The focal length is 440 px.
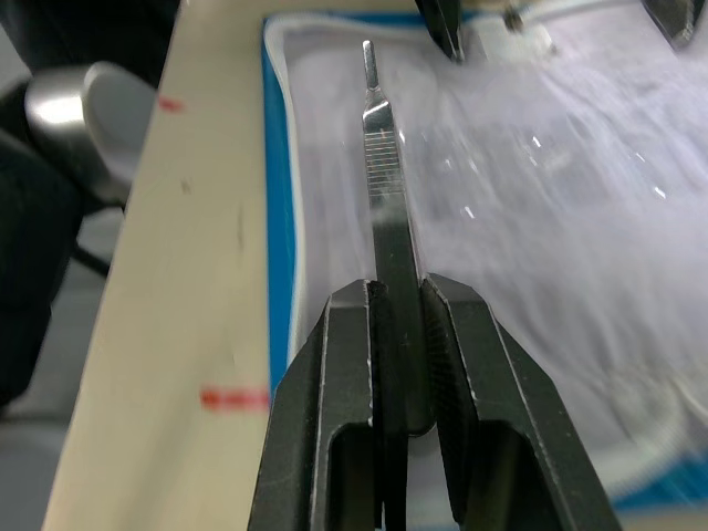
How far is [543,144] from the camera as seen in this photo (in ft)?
0.447

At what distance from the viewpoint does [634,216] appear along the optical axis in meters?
0.122

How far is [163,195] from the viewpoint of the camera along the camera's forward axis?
0.419ft

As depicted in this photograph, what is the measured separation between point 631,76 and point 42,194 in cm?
28.1

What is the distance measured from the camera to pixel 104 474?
0.091m

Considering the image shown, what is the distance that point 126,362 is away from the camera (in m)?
0.103

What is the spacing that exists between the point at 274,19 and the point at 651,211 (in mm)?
146

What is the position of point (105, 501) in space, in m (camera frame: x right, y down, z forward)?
(-0.052, 0.050, 0.089)

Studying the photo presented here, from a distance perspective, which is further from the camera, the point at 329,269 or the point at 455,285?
the point at 329,269

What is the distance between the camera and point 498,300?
4.19 inches

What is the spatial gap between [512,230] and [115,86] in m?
0.269

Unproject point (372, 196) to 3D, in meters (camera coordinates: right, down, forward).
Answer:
(0.005, -0.018, 0.119)

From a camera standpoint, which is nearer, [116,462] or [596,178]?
[116,462]

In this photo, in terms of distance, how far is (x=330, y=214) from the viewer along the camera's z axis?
122 millimetres

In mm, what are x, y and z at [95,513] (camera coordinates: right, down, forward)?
(-53, 52, 87)

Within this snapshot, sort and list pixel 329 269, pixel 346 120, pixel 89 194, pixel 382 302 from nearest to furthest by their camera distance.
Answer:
pixel 382 302 → pixel 329 269 → pixel 346 120 → pixel 89 194

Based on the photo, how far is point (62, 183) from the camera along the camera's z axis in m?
0.247

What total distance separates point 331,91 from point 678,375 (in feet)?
0.413

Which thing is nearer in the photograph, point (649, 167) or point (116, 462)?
point (116, 462)

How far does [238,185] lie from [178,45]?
0.074m

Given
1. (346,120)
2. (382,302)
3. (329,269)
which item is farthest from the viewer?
(346,120)

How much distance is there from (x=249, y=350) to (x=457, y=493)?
0.059 meters

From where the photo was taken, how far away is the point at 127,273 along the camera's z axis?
11.5 cm
